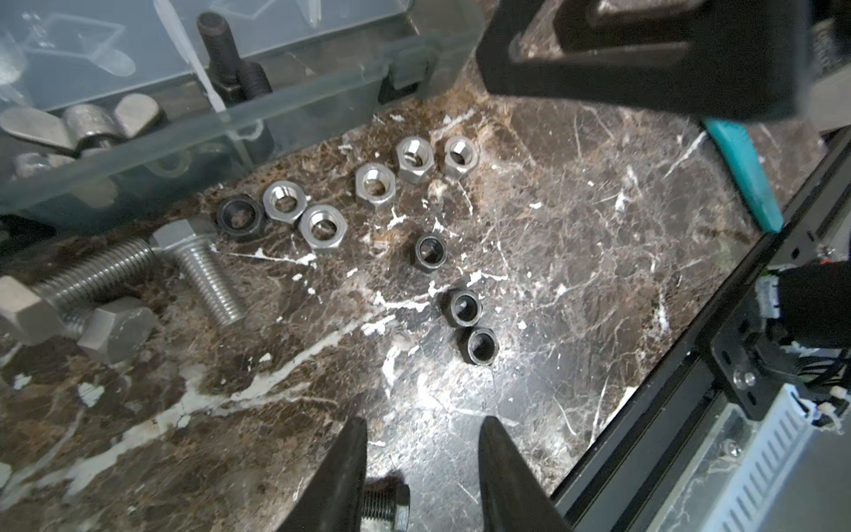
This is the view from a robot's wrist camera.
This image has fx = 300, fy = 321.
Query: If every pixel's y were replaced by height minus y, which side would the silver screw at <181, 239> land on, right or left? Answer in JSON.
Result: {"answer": "left"}
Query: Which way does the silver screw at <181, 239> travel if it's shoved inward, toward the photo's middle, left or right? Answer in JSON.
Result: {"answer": "right"}
